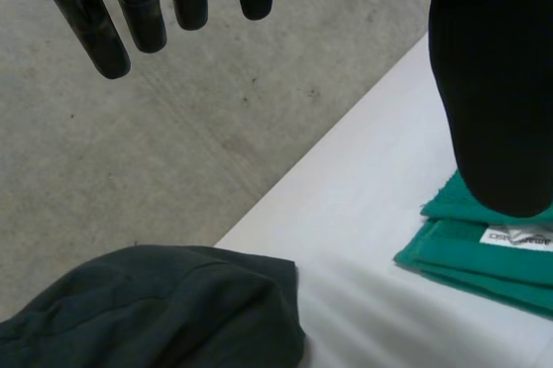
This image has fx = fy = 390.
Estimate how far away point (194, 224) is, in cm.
68.1
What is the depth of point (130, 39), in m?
0.639
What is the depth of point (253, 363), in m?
0.257
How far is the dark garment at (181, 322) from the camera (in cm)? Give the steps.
Physical size ≈ 20.9 cm
Edges: (1, 322), (298, 322)
Size in the image = 298 - 1 = 297 px
Depth = focal length * physical size / size in the image = 390 * 20.9 / 297 = 27.4 cm
